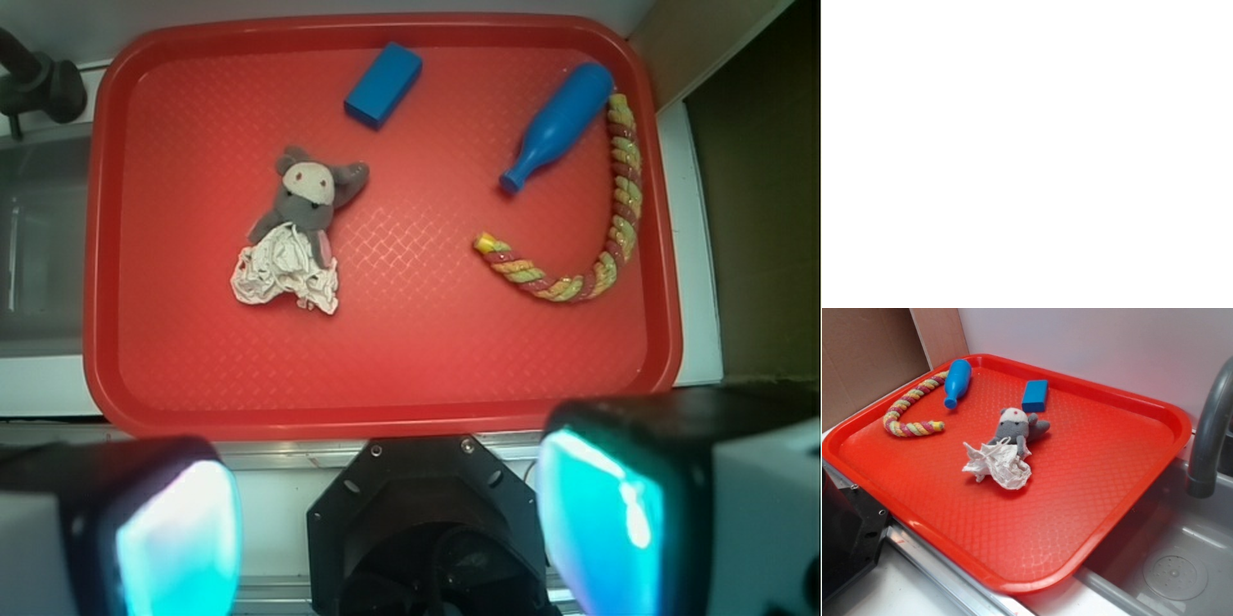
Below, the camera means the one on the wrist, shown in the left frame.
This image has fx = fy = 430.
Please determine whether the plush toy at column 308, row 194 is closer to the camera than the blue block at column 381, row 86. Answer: Yes
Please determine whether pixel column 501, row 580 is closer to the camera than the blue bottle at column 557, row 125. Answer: Yes
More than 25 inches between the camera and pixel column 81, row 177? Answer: No
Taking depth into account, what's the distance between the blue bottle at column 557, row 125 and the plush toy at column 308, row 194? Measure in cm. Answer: 17.1 centimeters
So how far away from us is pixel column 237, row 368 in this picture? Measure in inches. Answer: 11.3 inches
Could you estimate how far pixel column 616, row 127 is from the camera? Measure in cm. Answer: 29.8 centimeters
